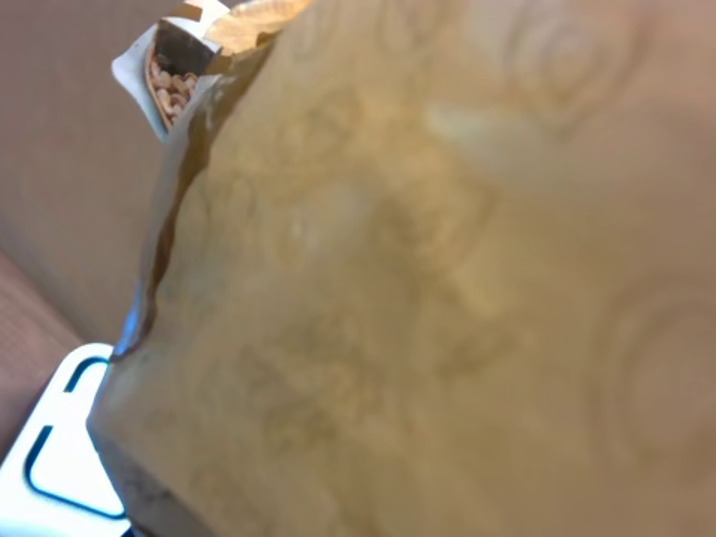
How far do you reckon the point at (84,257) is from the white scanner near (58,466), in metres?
about 0.184 metres
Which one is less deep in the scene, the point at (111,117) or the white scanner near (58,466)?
the white scanner near (58,466)
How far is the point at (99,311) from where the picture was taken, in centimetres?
about 39.2 centimetres
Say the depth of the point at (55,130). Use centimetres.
about 34.6 centimetres
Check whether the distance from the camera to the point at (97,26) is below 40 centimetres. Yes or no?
yes
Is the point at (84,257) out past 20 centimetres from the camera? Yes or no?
yes
